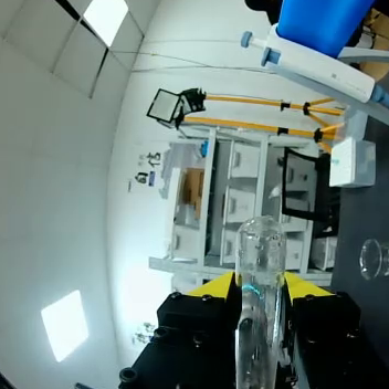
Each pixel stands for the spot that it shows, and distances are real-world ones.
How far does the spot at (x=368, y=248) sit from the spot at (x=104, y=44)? 2.64 metres
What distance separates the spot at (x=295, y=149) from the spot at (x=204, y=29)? 1.96 metres
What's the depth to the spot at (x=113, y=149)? 2.63 metres
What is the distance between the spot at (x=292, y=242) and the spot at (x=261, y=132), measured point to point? 0.92 metres
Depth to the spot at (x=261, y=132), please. 1.79 metres
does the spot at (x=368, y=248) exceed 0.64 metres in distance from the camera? no
